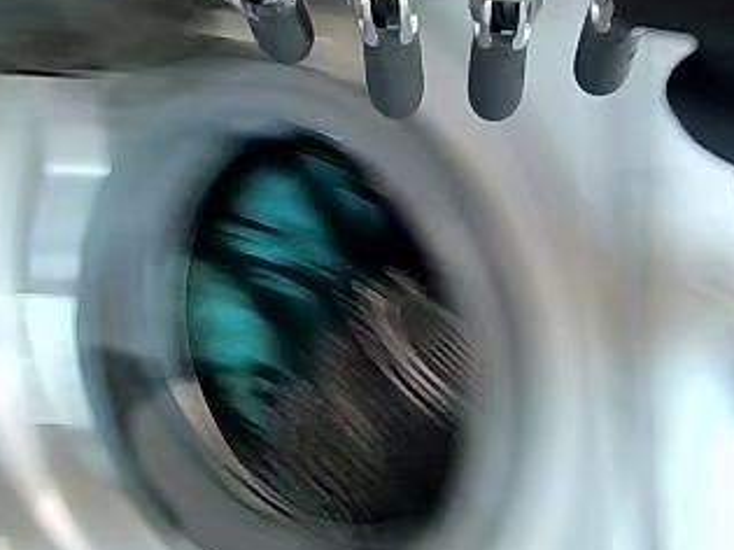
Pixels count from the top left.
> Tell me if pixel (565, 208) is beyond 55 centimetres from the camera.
no
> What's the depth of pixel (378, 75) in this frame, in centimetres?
The depth is 19.0 centimetres.
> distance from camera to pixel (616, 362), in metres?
The camera is 0.296 metres from pixel (616, 362).
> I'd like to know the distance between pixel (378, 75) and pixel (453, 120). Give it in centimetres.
I'd say 14.0 centimetres.
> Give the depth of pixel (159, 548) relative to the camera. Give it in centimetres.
Its depth is about 50.6 centimetres.
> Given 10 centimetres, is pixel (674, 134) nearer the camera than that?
no
